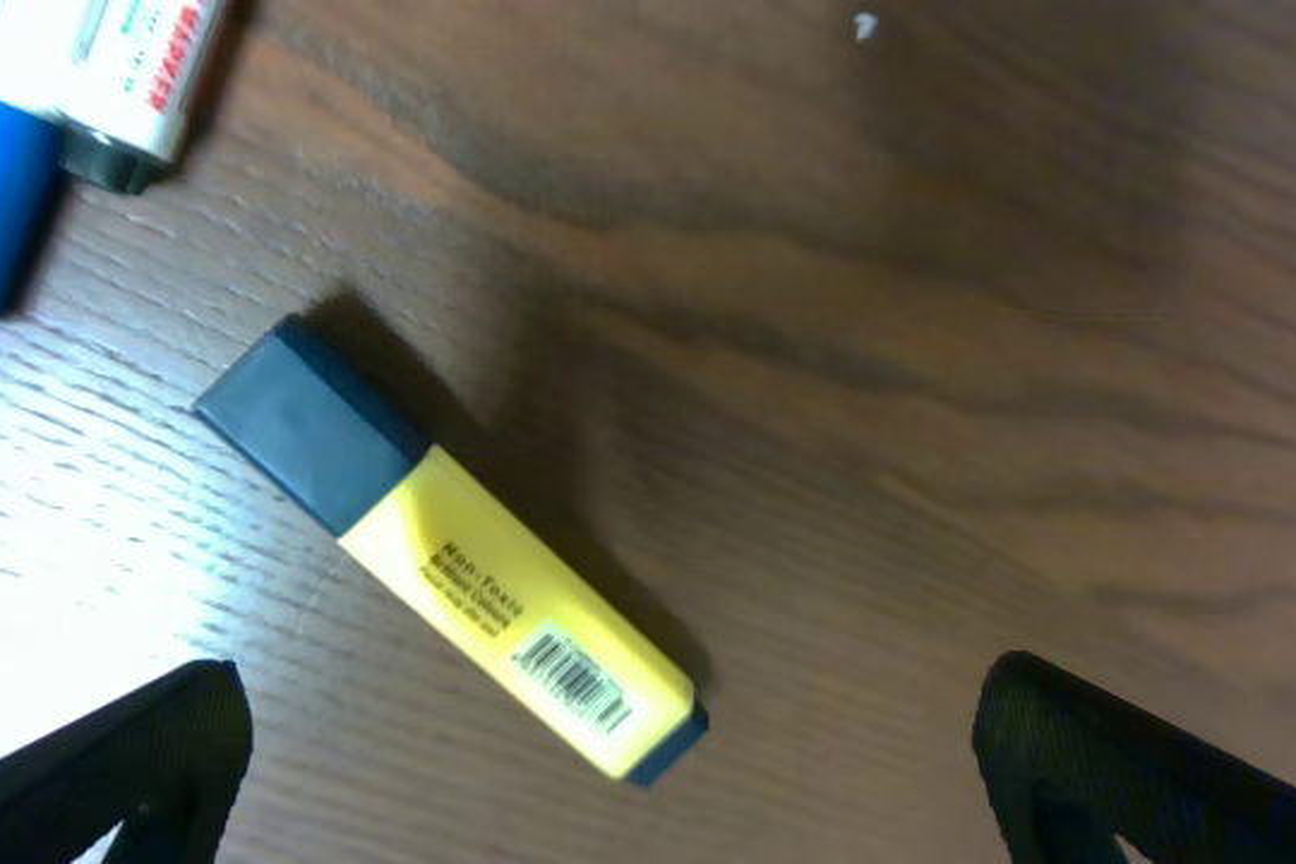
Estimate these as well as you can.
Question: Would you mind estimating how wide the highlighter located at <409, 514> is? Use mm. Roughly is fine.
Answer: 25 mm

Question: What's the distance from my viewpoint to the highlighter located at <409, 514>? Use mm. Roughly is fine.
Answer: 137 mm

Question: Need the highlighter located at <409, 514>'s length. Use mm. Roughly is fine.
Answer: 113 mm

